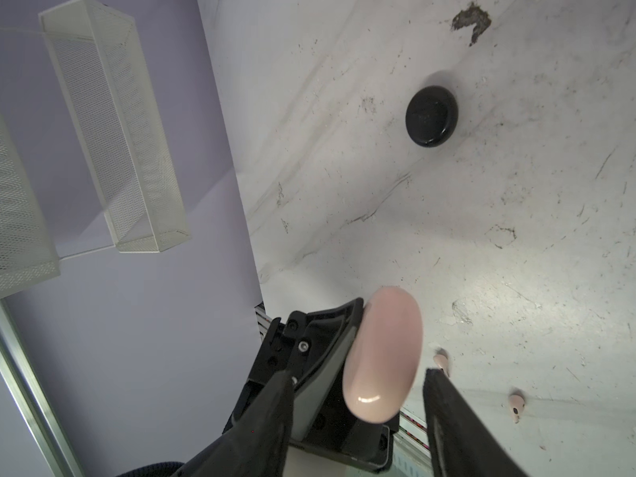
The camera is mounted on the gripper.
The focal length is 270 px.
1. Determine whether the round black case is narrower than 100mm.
Yes.
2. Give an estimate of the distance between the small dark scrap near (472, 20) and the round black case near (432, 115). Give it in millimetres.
About 72mm.
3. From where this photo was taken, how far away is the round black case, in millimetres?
About 237mm.
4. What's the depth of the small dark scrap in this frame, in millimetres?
About 216mm.
